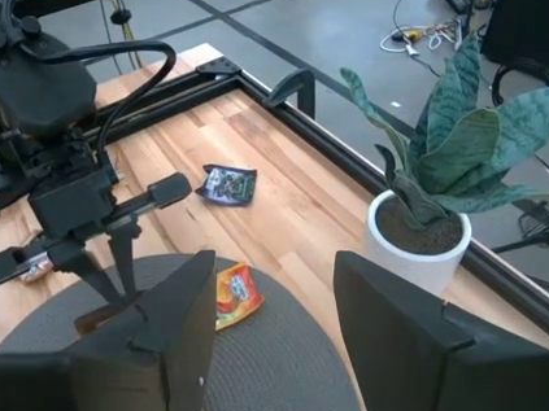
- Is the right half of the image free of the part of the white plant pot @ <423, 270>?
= no
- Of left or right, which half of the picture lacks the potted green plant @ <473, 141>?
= left
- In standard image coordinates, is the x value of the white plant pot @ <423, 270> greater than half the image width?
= yes
